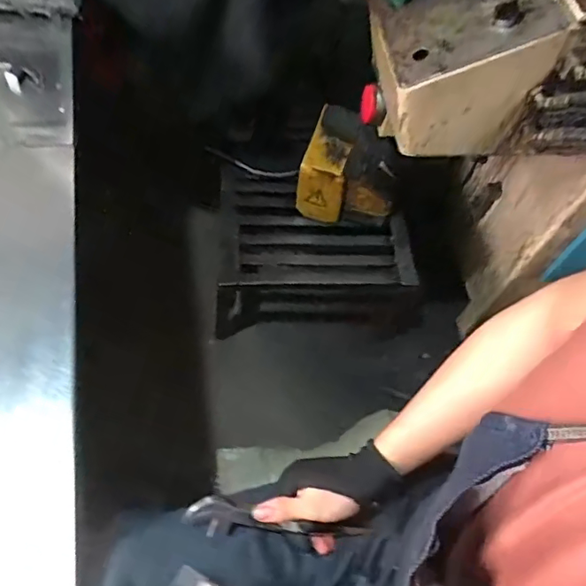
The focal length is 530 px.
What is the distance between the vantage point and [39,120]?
30.21 inches

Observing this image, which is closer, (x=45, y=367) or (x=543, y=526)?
(x=543, y=526)

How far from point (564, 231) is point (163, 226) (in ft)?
2.83

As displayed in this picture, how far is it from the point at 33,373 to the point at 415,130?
65.7cm

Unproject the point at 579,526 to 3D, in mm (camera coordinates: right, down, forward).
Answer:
(134, 111, 252)

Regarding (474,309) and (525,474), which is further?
(474,309)

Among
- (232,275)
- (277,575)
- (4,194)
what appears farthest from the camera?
(232,275)

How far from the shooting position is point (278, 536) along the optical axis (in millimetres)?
520

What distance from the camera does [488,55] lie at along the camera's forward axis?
789 mm

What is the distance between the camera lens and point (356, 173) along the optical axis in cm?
128.3

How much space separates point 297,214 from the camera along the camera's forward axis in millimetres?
1339

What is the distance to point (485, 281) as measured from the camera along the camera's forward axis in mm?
1443

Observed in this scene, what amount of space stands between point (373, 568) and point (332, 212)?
89.9 cm

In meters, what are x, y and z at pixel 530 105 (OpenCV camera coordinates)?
(0.338, -0.264, 0.844)

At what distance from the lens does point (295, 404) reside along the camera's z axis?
5.001ft

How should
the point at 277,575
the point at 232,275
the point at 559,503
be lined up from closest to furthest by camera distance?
the point at 559,503, the point at 277,575, the point at 232,275

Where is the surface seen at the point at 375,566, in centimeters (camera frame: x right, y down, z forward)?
(8.6, 28.6, 53.3)

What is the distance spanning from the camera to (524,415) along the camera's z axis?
1.028ft

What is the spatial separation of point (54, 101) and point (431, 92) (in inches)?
21.37

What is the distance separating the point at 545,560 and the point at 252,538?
0.32m

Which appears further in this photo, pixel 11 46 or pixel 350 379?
pixel 350 379

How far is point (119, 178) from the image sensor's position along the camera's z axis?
1.25m

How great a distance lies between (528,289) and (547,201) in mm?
199
